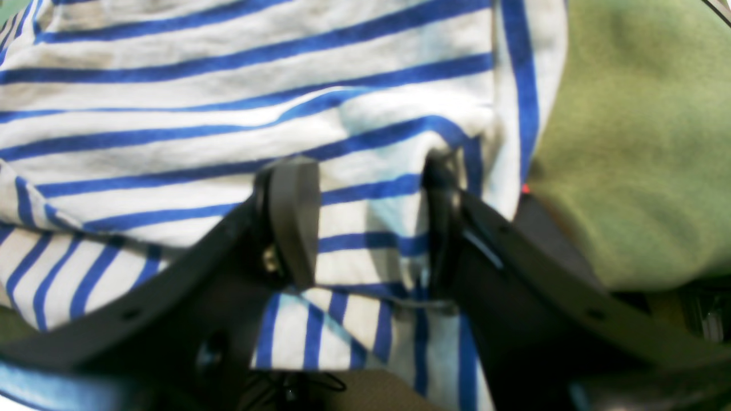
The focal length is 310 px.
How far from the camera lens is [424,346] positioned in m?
0.102

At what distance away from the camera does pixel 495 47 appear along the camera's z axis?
0.374 ft

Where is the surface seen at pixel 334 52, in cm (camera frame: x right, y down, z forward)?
(-1.3, -6.3, 12.8)

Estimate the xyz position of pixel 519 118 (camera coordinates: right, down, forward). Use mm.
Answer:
(56, -32, 113)

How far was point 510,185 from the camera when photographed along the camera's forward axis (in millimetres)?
104

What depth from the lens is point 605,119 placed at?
0.123 meters

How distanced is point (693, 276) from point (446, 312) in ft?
0.329

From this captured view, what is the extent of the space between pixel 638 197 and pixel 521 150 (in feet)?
0.170

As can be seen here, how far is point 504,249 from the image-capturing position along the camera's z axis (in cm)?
7.0

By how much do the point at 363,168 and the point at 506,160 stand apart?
0.048 m

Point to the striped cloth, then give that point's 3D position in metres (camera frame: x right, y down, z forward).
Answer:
[228, 86], at (-0.061, -0.053, 0.137)

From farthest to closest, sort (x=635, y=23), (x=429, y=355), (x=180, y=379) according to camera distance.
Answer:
(x=635, y=23) → (x=429, y=355) → (x=180, y=379)

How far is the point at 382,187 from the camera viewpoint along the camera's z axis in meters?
0.104

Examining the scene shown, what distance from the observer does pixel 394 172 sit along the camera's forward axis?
102 mm

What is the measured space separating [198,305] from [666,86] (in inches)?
7.00

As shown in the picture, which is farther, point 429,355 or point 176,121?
point 176,121

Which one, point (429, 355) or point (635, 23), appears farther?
point (635, 23)

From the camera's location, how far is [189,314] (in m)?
0.062
